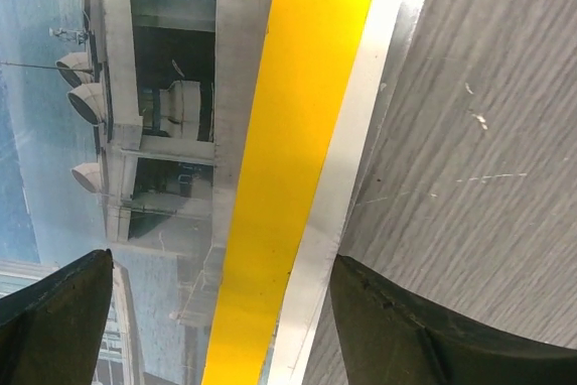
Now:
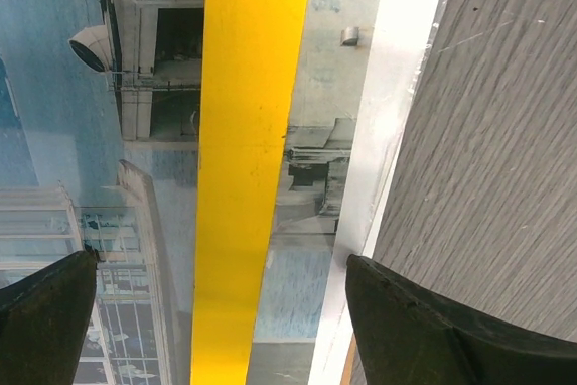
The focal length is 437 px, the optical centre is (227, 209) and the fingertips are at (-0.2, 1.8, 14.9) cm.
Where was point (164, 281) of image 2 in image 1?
[133, 347]
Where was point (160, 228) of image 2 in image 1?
[133, 307]
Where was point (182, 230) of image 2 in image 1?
[150, 311]
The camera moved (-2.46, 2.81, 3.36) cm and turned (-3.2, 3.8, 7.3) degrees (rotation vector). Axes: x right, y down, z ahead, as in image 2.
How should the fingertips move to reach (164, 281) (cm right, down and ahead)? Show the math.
Match in image 1: (133, 347)
Lens distortion: small
With the camera's turn undone = (133, 347) rotated by (3.2, -3.8, -7.3) degrees = (121, 335)
Disparity in y = 335 - 281 = 54 px
Pixels from centre = 335 - 209 = 126 px
Depth = (focal length * move down - pixels from centre * move ahead) / disparity = (437 * 2.81 - 126 * 3.36) / 54 = (1227.97 - 423.36) / 54 = 804.61 / 54 = 14.9 cm
Right of the camera = (x - centre x) * depth / focal length = (164 - 227) * 14.9 / 437 = -2.1 cm
Down from the camera = (y - centre y) * depth / focal length = (281 - 209) * 14.9 / 437 = 2.5 cm
From the fingertips = (right, down, depth) - fingertips = (-2.1, 2.5, 14.9) - (-0.2, 1.8, 14.9) = (-1.9, 0.7, 0.0) cm
Between the fingers? yes
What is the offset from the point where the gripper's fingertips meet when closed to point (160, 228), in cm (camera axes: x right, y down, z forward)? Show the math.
Match in image 1: (133, 307)
Lens distortion: small
With the camera's turn undone = (133, 307) rotated by (3.2, -3.8, -7.3) degrees = (115, 296)
Disparity in y = 296 - 228 = 68 px
Pixels from centre = 296 - 209 = 87 px
Depth = (focal length * move down - pixels from centre * move ahead) / disparity = (437 * 2.81 - 87 * 3.36) / 68 = (1227.97 - 292.32) / 68 = 935.65 / 68 = 13.8 cm
Right of the camera = (x - centre x) * depth / focal length = (160 - 227) * 13.8 / 437 = -2.1 cm
Down from the camera = (y - centre y) * depth / focal length = (228 - 209) * 13.8 / 437 = 0.6 cm
From the fingertips = (right, down, depth) - fingertips = (-2.1, 0.6, 13.8) - (-0.2, 1.8, 14.9) = (-1.9, -1.2, -1.1) cm
Between the fingers? maybe
